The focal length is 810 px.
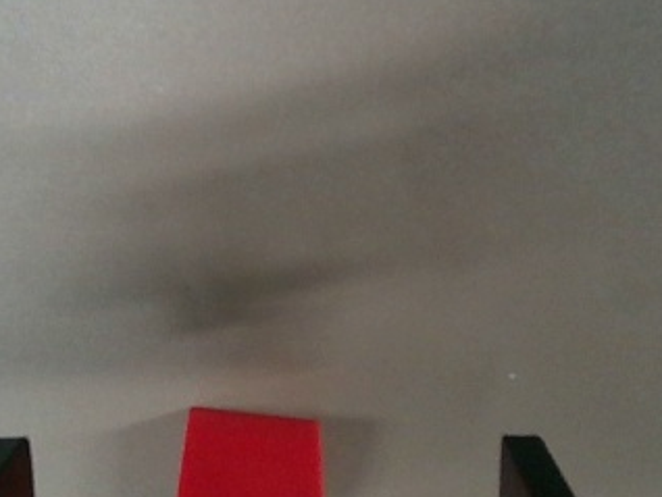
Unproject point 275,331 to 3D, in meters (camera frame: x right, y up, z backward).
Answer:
(-0.013, -0.020, -0.198)

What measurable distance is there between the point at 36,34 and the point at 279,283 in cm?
7.7

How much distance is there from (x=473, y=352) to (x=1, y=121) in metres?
0.123

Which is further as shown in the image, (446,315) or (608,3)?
(446,315)

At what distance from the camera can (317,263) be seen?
7.39 inches

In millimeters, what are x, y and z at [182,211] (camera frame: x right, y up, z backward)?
(-33, 9, -179)

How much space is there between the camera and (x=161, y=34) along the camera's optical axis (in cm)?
15.7

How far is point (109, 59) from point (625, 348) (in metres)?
0.141

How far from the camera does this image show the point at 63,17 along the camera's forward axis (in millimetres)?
154

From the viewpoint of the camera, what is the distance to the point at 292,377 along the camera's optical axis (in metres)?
0.206

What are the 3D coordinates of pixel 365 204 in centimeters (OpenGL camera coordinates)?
(0.8, 1.0, -18.0)

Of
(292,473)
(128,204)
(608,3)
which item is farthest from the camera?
(292,473)

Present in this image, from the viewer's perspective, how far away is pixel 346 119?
0.552 ft

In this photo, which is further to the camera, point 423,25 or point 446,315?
point 446,315

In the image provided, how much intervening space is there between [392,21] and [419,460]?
0.399ft

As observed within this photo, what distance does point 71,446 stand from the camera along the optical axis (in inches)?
8.49

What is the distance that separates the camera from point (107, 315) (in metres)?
0.193

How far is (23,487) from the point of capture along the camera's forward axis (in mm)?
150

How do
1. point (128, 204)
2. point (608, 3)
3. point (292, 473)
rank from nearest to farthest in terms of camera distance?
point (608, 3) → point (128, 204) → point (292, 473)

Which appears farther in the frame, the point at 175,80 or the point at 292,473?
the point at 292,473

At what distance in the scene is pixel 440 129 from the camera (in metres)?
0.171

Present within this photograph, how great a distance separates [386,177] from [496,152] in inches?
0.96

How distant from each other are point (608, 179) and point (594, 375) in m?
0.056
